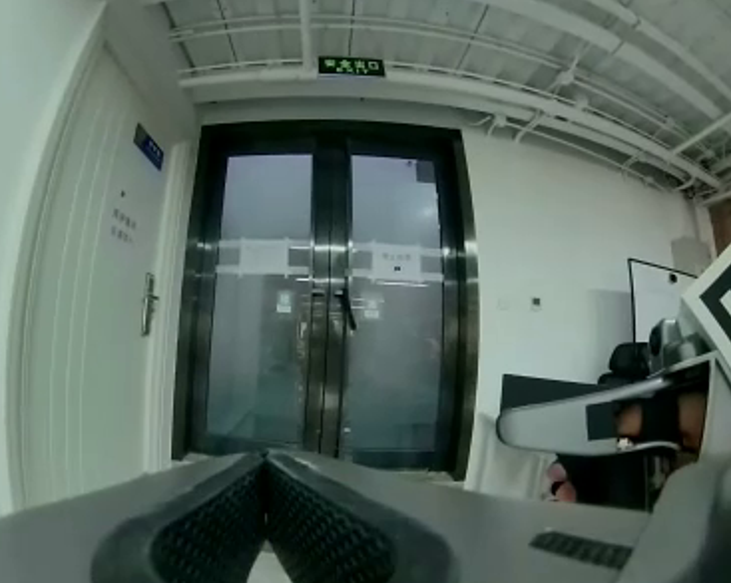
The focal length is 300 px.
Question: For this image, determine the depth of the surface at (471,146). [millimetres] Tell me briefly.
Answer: The surface at (471,146) sits 2210 millimetres from the camera.

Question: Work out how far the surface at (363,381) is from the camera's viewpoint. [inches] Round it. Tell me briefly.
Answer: In camera coordinates, the surface at (363,381) has a depth of 74 inches.

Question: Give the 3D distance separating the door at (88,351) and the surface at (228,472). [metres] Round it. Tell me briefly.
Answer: The distance from the door at (88,351) to the surface at (228,472) is 1.23 metres.

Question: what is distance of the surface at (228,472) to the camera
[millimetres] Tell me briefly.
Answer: The range from the camera to the surface at (228,472) is 79 millimetres.

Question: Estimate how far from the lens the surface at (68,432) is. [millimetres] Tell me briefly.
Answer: In camera coordinates, the surface at (68,432) has a depth of 644 millimetres.

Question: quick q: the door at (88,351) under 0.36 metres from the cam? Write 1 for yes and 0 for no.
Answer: 0

